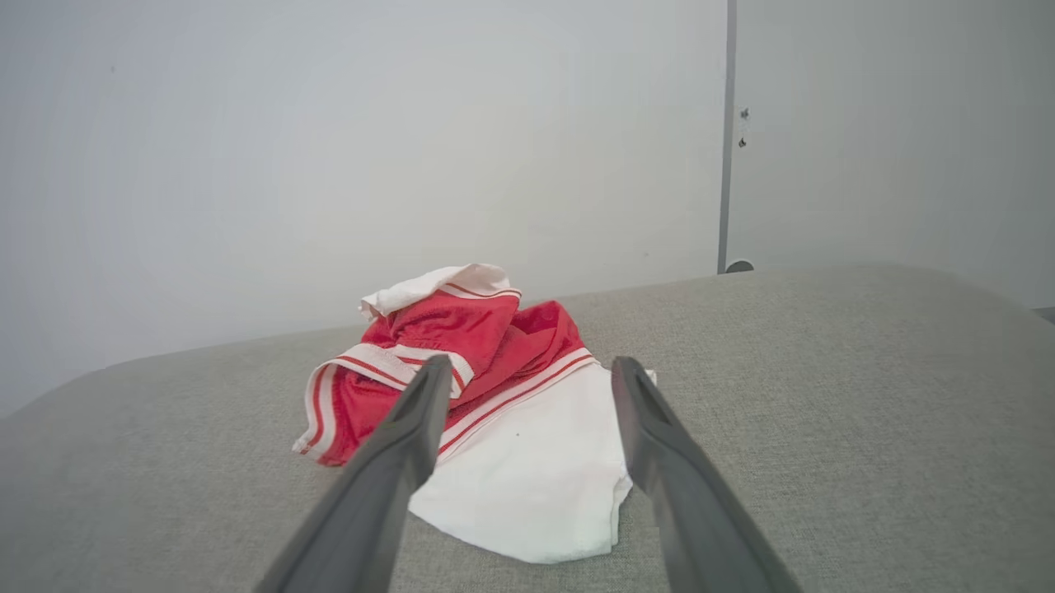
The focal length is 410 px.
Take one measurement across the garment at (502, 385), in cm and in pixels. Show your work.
Actual size ≈ 17.1 cm
Opposite edges: (429, 521), (548, 302)
Size in the image = sqrt((548 - 429)^2 + (521 - 302)^2) = 249 px
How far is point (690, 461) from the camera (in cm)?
7.1
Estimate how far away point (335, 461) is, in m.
0.246
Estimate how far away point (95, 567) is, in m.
0.218
